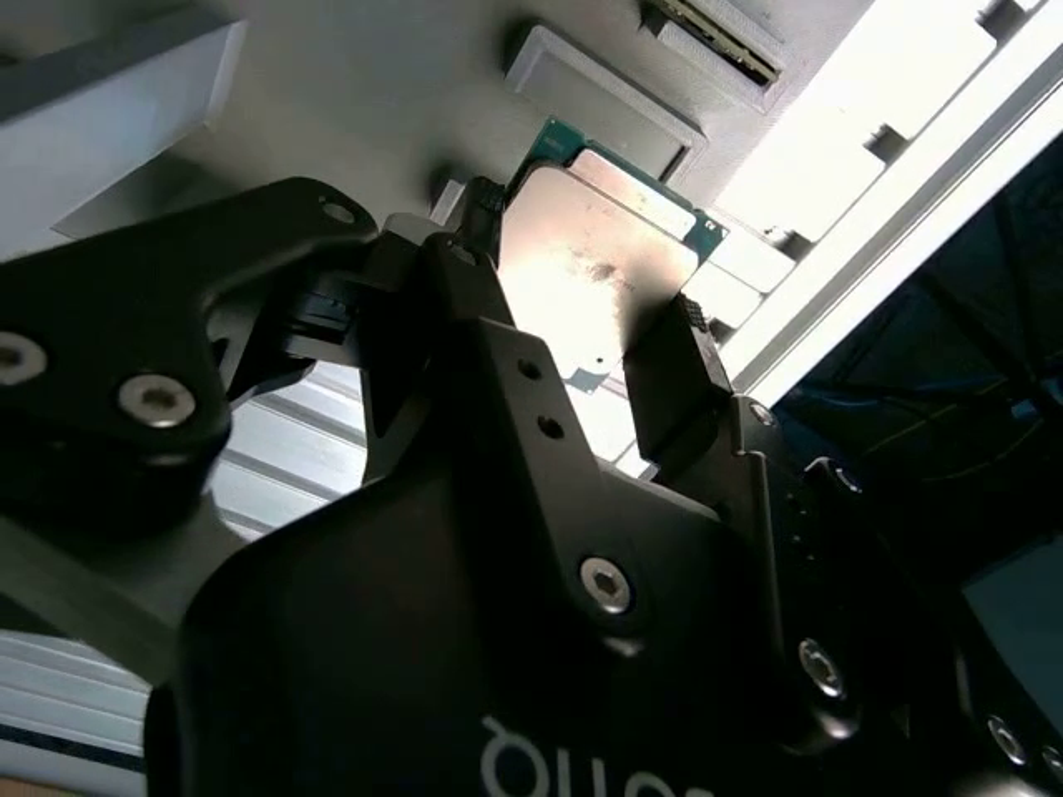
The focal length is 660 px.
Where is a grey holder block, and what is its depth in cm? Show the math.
Location: (567, 82)
Edge pixels: (519, 52), (691, 162)
Apparent size = √((691 - 519)² + (162 - 52)²) = 204 px
Actual size ≈ 5.6 cm
Depth = focal length × actual size / apparent size = 660 × 5.6 / 204 = 18.1 cm
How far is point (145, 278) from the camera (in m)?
0.08
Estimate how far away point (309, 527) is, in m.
0.07
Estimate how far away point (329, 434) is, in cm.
27.9
